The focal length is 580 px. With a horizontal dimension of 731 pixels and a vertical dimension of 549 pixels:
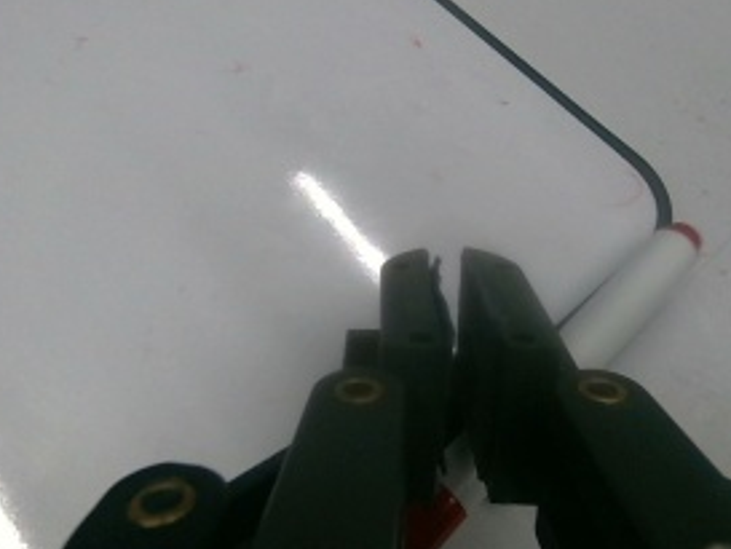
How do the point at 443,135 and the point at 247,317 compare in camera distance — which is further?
the point at 443,135

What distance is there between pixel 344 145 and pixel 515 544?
0.091 meters

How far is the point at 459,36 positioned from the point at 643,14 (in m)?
0.063

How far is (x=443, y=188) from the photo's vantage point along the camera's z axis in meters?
0.133

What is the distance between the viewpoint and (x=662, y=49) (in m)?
0.165

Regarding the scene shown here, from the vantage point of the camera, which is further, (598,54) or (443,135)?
(598,54)

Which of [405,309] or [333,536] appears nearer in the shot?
[333,536]

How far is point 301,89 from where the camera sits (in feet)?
0.470

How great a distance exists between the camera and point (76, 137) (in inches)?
5.18

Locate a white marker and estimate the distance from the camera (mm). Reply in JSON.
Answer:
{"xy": [635, 295], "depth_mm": 125}

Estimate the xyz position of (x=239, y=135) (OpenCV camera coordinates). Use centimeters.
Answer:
(-2.8, -3.2, 13.5)

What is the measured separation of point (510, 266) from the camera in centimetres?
9.4

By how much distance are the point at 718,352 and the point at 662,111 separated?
0.227 feet

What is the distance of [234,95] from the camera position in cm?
14.1

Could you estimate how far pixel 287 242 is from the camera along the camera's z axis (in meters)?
0.124

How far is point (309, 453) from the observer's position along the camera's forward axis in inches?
2.41

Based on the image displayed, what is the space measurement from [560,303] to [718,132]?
0.250 ft

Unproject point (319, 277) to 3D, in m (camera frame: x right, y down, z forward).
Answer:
(-0.009, 0.001, 0.121)
